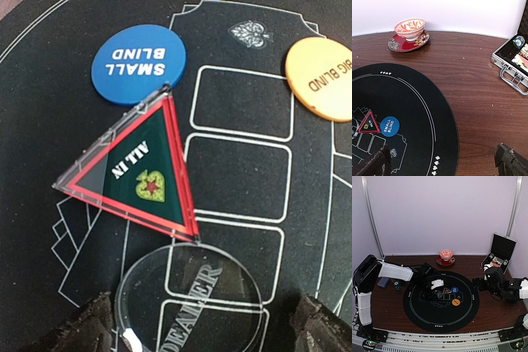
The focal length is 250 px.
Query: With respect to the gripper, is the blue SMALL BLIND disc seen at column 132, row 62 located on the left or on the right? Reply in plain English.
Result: In this image, the blue SMALL BLIND disc seen at column 132, row 62 sits on the gripper's left.
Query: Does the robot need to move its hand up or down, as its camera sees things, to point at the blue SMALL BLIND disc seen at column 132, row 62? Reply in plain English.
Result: As shown by the wrist cam, the gripper reaches the blue SMALL BLIND disc seen at column 132, row 62 in aim by moving up.
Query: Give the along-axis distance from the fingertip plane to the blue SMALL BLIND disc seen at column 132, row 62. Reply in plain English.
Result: Looking down the gripper's axis, the fingertips are behind the blue SMALL BLIND disc seen at column 132, row 62 by 60mm.
